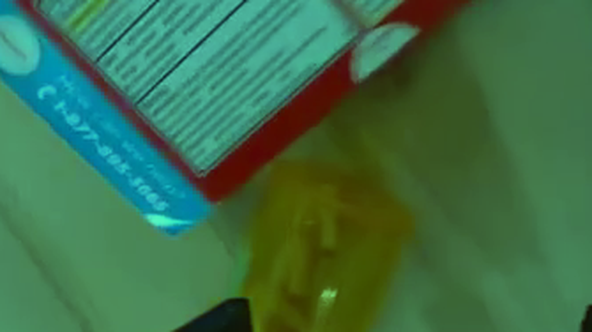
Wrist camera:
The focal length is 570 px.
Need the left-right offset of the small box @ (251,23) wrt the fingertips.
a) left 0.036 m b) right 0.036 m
a

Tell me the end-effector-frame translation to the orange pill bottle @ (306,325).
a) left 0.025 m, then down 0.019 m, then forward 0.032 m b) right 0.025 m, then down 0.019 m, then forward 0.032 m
a

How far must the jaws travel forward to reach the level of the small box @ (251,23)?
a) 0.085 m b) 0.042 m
b

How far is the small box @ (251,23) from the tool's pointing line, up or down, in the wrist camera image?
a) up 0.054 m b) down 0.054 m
a

